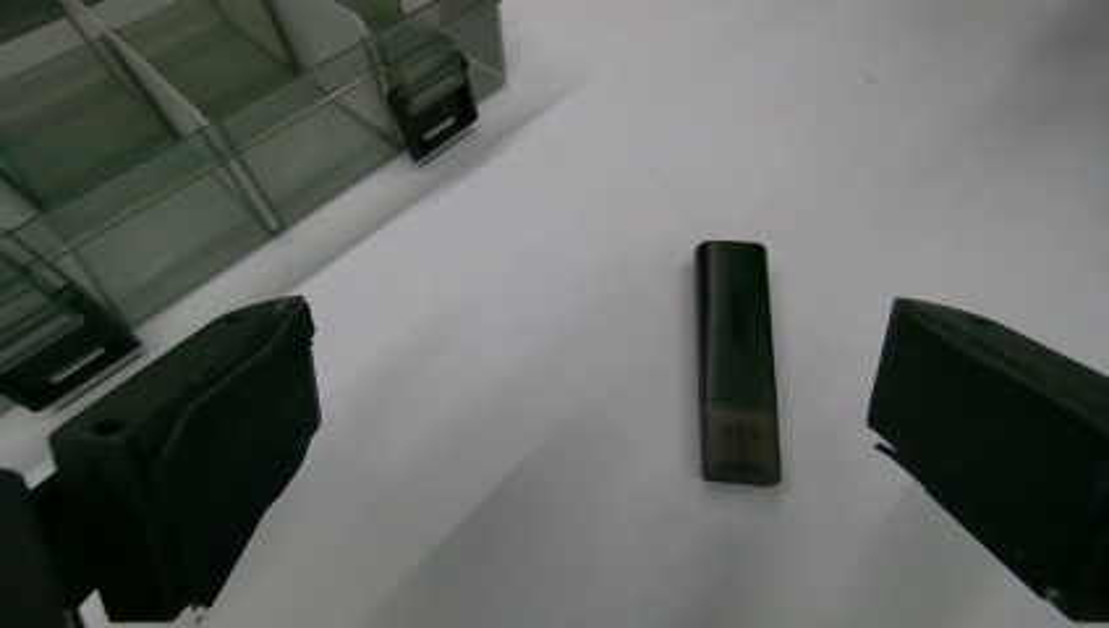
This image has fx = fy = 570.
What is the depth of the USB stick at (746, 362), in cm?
13.3
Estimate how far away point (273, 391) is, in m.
0.08
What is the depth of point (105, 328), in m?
0.14
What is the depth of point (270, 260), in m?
0.17
